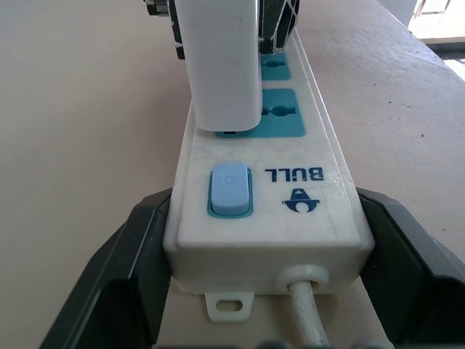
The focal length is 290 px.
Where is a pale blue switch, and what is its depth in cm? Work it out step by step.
Location: (229, 176)
Edge pixels: (211, 189), (248, 189)
Size in the image = 248 - 211 = 37 px
True size ≈ 1.1 cm
Distance from the camera = focal length × true size / size in the image = 290 × 1.1 / 37 = 8.6 cm
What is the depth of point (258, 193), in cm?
8.7
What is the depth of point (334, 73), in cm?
20.4
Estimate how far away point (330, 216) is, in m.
0.080
